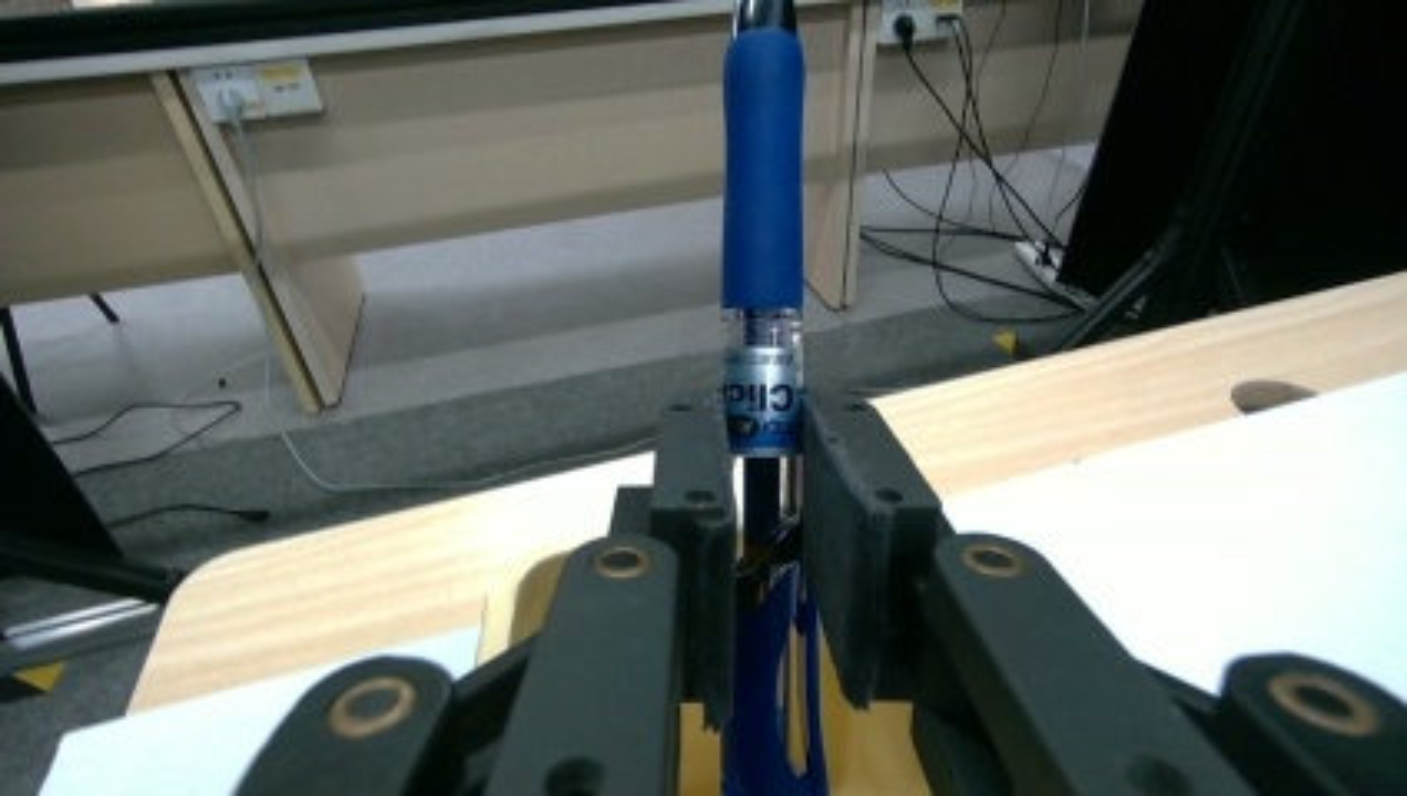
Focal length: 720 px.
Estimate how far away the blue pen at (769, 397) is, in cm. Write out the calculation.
Real size ≈ 1.0 cm
Endpoints: (725, 397), (801, 397)
Apparent size = 801 - 725 = 76 px
Distance from the camera = focal length × real size / apparent size = 720 × 1.0 / 76 = 9.5 cm
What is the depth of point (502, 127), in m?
1.381
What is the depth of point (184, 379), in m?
1.761
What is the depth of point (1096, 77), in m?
1.547
